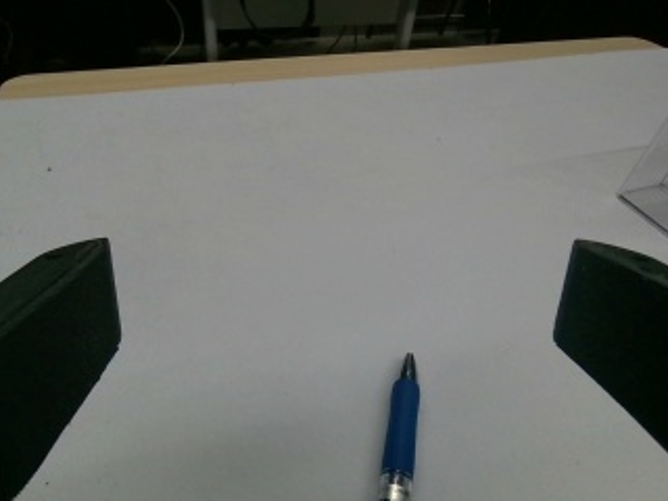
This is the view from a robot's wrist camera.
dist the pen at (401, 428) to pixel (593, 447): 82mm.
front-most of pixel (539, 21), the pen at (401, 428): The pen at (401, 428).
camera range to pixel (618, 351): 84mm.
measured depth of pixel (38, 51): 1412mm.
